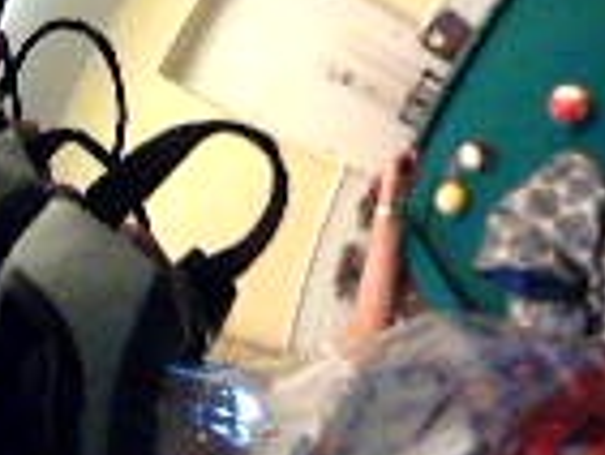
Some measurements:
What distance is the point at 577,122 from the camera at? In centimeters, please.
31.4 cm
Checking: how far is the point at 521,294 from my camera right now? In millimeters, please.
277 mm
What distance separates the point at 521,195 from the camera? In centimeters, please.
28.1 cm
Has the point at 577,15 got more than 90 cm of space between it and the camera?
no
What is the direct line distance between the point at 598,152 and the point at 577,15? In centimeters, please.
36.2 cm
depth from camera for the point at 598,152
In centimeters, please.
28.4 cm
